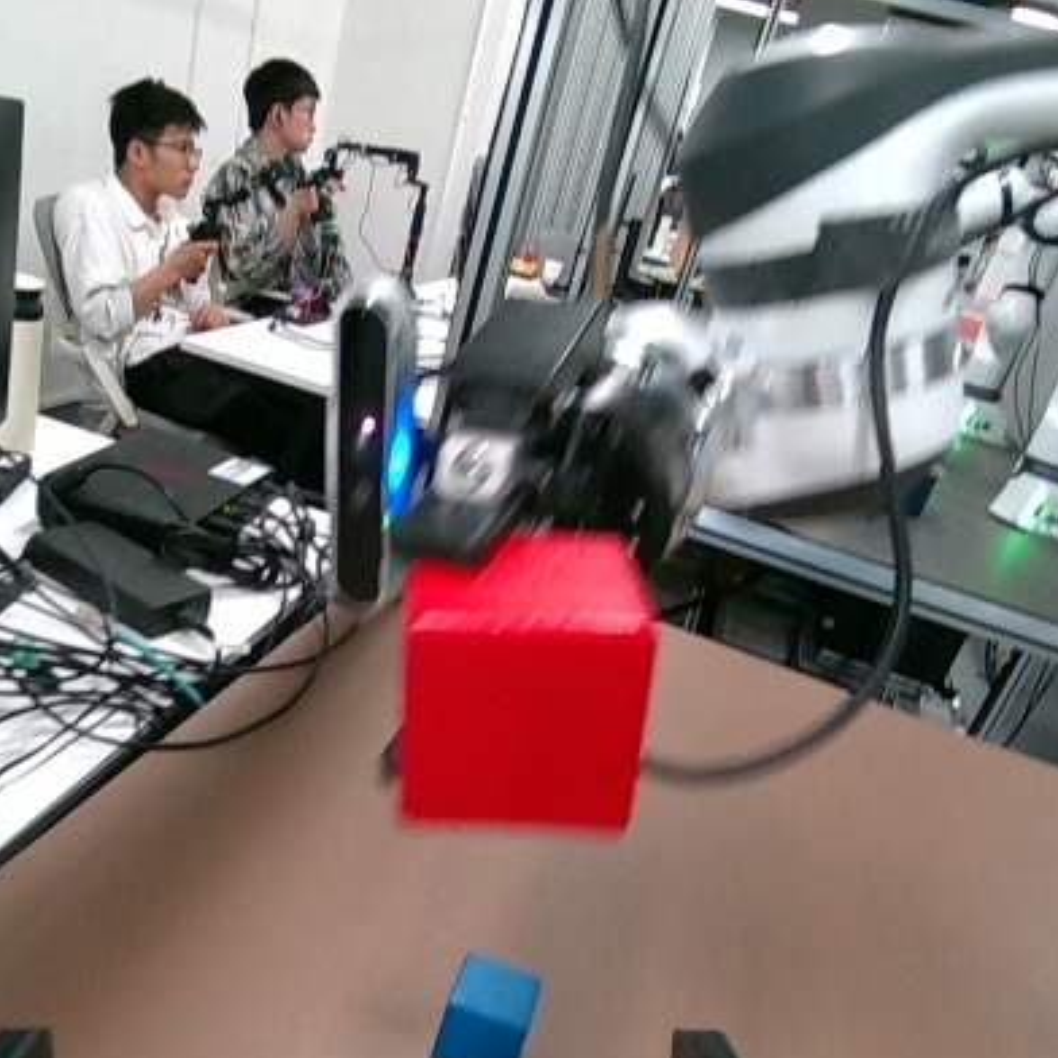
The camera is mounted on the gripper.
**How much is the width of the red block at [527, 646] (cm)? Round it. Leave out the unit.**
6

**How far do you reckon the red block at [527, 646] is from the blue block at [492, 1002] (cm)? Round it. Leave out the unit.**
42

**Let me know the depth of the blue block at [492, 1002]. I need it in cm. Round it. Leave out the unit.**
63

